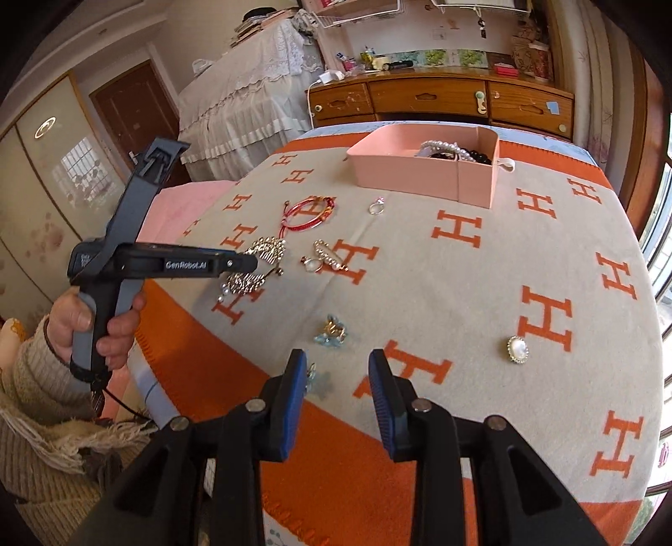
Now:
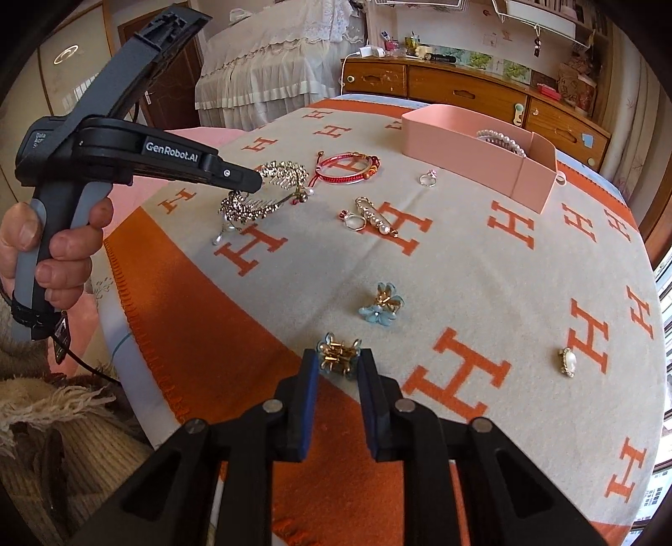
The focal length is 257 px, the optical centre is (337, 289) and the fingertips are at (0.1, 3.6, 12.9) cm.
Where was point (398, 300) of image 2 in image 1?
[341, 326]
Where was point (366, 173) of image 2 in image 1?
[322, 216]
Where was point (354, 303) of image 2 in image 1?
[314, 333]
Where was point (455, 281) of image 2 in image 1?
[399, 298]
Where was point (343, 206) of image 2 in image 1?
[304, 251]
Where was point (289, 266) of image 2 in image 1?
[266, 311]
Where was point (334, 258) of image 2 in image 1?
[298, 299]
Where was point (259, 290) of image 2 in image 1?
[246, 335]
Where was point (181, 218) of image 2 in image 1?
[185, 285]
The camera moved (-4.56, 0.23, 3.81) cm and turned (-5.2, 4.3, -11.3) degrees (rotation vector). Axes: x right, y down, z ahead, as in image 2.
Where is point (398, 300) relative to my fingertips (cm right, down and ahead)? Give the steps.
Match in image 1: (341, 326)
Lens distortion: small
With the camera's turn undone = (341, 326) rotated by (5.2, -4.3, 11.3) degrees = (317, 301)
Disparity in x = 317 - 398 = -81 px
Pixels from centre = 317 - 337 = -20 px
Depth = (focal length × move right - pixels from centre × move ahead) / disparity = (257 × (-4.56) - (-20) × 3.81) / (-81) = (-1171.92 - (-76.2)) / (-81) = -1095.72 / (-81) = 13.5 cm
Right of the camera = (x - centre x) × depth / focal length = (398 - 337) × 13.5 / 257 = 3.2 cm
Down from the camera = (y - centre y) × depth / focal length = (300 - 289) × 13.5 / 257 = 0.6 cm
Offset = (right, down, depth) - fingertips = (3.2, 0.6, 13.5) - (0.1, 3.6, 12.9) = (3.1, -3.0, 0.6) cm
Between the fingers? no
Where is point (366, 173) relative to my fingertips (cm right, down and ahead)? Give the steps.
Match in image 1: (322, 216)
Lens distortion: small
With the camera's turn undone = (322, 216) rotated by (5.2, -4.3, 11.3) degrees = (319, 186)
Disparity in x = 319 - 366 = -47 px
Pixels from centre = 319 - 337 = -18 px
Depth = (focal length × move right - pixels from centre × move ahead) / disparity = (257 × (-4.56) - (-18) × 3.81) / (-47) = (-1171.92 - (-68.58)) / (-47) = -1103.34 / (-47) = 23.5 cm
Right of the camera ≈ 2.9 cm
Down from the camera ≈ -11.4 cm
Offset = (right, down, depth) - fingertips = (2.9, -11.4, 23.5) - (0.1, 3.6, 12.9) = (2.8, -15.0, 10.6) cm
Between the fingers? no
